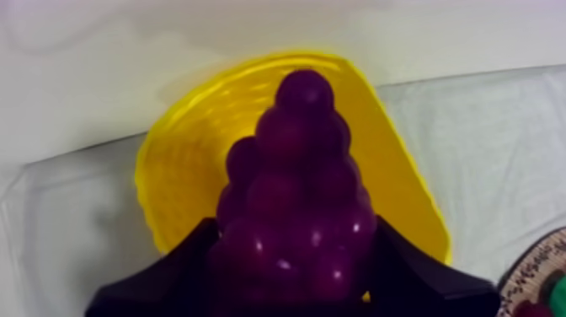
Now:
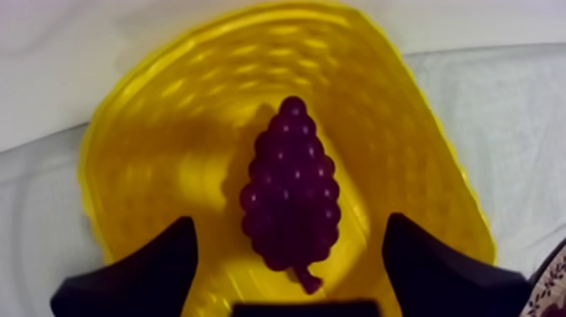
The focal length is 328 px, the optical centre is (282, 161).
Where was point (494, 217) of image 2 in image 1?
[466, 219]
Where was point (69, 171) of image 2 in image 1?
[110, 177]
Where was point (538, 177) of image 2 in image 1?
[508, 186]
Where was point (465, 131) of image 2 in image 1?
[440, 147]
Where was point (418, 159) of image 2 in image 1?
[388, 170]
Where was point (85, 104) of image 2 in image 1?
[127, 121]
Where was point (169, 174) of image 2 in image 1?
[199, 180]
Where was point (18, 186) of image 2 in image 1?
[60, 188]
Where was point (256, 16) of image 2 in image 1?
[270, 63]
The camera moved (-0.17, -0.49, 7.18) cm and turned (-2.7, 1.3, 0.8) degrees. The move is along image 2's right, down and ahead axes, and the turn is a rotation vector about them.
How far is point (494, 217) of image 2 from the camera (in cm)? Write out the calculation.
In image 1: (466, 219)
Lens distortion: too large to triangulate
Estimated depth: about 26.5 cm
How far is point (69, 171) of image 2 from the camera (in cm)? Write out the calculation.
In image 1: (110, 177)
Lens distortion: too large to triangulate
Estimated depth: about 27.5 cm
